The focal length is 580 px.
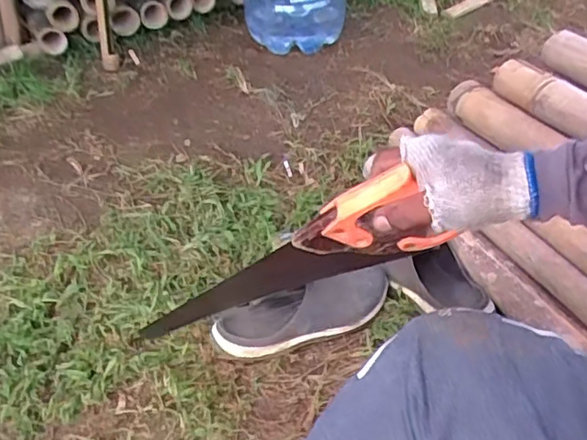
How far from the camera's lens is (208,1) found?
1535 millimetres

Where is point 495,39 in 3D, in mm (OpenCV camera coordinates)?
(537, -479, 1515)

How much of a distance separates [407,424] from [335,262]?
0.200 meters

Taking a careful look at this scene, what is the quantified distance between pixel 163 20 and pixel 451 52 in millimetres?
741

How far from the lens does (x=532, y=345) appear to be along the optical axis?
455mm

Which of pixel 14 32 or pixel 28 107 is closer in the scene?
pixel 28 107

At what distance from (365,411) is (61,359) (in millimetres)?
494

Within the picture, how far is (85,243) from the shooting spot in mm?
995

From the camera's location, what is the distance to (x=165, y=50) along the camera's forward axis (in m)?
1.467

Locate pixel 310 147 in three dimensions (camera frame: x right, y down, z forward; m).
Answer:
(0.036, -0.154, 1.242)

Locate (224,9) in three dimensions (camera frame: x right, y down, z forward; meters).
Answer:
(-0.184, -0.565, 1.574)

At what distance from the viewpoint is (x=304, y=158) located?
1.221 metres

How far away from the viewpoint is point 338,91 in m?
1.398

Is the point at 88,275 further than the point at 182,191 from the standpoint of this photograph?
No

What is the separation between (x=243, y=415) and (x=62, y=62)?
39.94 inches

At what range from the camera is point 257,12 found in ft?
4.772

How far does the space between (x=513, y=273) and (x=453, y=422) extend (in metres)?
0.415

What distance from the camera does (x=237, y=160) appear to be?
1.190 m

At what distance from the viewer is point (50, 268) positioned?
37.36 inches

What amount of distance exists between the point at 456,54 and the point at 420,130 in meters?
0.539

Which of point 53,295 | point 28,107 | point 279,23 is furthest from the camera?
point 279,23

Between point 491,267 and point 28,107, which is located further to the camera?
point 28,107

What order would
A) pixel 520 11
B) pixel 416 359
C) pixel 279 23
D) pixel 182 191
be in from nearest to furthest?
pixel 416 359 < pixel 182 191 < pixel 279 23 < pixel 520 11
